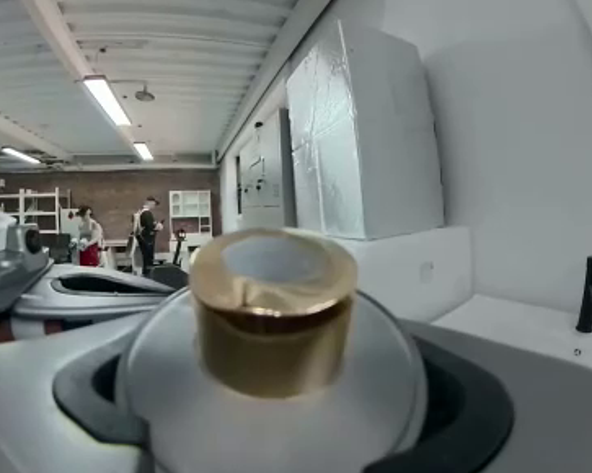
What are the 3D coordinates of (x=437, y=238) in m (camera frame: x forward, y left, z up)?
(0.662, -0.403, -0.016)

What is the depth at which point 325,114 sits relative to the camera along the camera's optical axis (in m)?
0.711

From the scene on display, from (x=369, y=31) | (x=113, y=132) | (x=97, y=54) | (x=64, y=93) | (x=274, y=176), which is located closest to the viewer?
(x=369, y=31)

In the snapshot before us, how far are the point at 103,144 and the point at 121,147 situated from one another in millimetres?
346

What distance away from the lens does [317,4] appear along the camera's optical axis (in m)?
1.160

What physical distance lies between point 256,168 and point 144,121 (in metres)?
3.019

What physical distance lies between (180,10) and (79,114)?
2490mm

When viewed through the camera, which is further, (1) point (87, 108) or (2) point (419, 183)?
(1) point (87, 108)

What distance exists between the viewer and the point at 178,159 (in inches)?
163.32

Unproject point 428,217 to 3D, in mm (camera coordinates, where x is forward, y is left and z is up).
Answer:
(721, -408, 49)

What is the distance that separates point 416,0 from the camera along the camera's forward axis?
68.4cm

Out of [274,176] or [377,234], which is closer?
[377,234]

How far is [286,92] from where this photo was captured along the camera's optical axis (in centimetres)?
193.1

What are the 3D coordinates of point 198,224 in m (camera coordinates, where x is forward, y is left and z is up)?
(4.315, 1.792, 0.196)

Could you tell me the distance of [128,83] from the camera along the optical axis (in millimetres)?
2044

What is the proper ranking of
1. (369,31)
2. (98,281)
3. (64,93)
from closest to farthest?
(98,281), (369,31), (64,93)

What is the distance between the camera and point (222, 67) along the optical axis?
2074 mm

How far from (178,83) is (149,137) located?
187.3cm

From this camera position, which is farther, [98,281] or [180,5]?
[180,5]

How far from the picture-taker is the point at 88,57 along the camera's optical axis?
1.446 metres

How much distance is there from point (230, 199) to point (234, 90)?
1.807 meters

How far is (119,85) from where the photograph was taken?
6.654ft

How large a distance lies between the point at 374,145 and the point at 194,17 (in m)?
1.834
